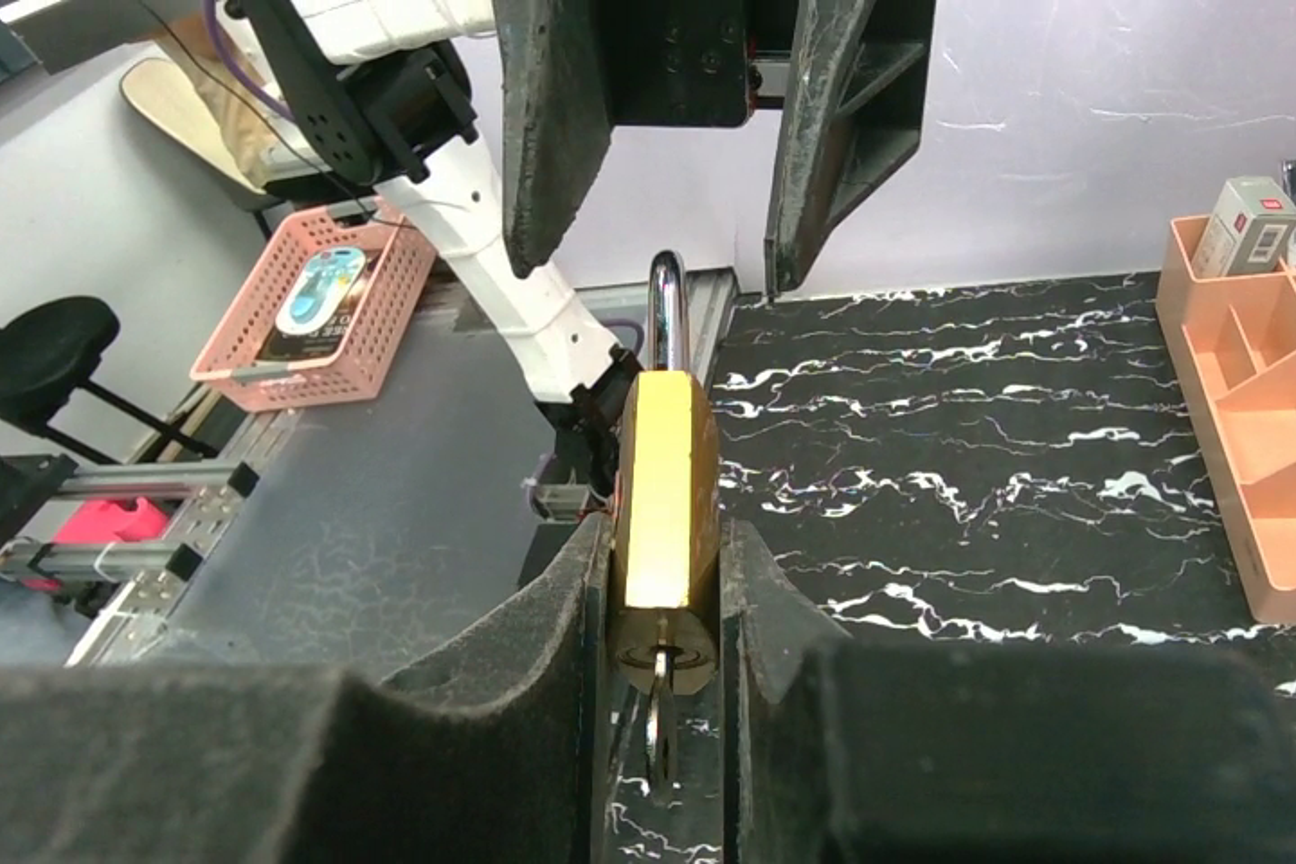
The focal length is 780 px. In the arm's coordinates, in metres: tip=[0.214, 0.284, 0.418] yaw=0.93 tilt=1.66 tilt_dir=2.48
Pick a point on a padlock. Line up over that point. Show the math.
Padlock: at (665, 495)
Going straight down, the gripper lands at: (673, 532)
Gap right in the image ≈ 0.007 m
Gap up in the image ≈ -0.017 m (measured parallel to the ground, though from here the point appears above the landing spot)
Image right, in the arm's axes = (cos(yaw), sin(yaw)) = (cos(0.93), sin(0.93)) = (0.598, 0.802)
Image up, in the arm's axes = (-sin(yaw), cos(yaw)) = (-0.802, 0.598)
Move = gap right × image right + gap up × image up = 0.007 × (0.598, 0.802) + (-0.017) × (-0.802, 0.598) = (0.018, -0.005) m
Goal = tip + move = (0.214, 0.284) + (0.018, -0.005) = (0.232, 0.279) m
Distance to move = √(0.018² + (-0.005)²) = 0.019 m
Lined up before the move (within 0.02 m)? 0.019 < 0.02, so yes
